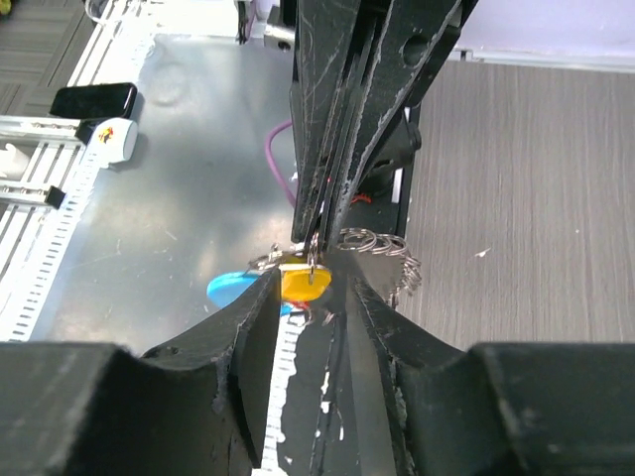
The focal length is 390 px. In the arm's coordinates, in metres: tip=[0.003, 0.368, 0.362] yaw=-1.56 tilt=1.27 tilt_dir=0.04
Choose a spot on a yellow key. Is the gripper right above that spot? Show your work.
Yellow key: pixel (299, 290)
Spot straight below the gripper: (318, 300)
Gap right in the image ≈ -0.009 m
Gap up in the image ≈ 0.004 m
Image right, in the arm's axes = (cos(yaw), sin(yaw)) = (cos(-1.56), sin(-1.56)) = (0.011, -1.000)
Image up, in the arm's axes = (-sin(yaw), cos(yaw)) = (1.000, 0.011)
Move = gap right · image right + gap up · image up = -0.009 · (0.011, -1.000) + 0.004 · (1.000, 0.011) = (0.004, 0.009) m
Target = tip + move = (0.003, 0.368) + (0.004, 0.009) = (0.007, 0.377) m
Distance to move = √(0.004² + 0.009²) = 0.010 m
Lined up (within 0.02 m)? 0.010 < 0.02, so yes
